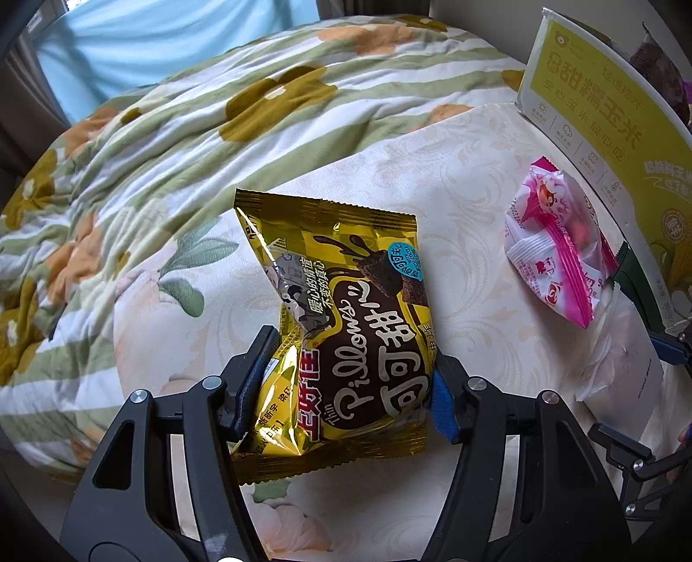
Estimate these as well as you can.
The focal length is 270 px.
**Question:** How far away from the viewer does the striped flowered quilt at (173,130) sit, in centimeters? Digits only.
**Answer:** 46.7

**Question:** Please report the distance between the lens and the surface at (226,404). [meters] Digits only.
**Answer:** 0.068

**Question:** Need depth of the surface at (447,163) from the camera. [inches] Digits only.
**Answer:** 6.7

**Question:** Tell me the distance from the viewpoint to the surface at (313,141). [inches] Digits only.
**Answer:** 15.8

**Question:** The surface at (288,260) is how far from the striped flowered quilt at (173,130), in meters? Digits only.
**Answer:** 0.621

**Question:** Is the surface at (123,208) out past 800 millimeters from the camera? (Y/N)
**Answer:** N.

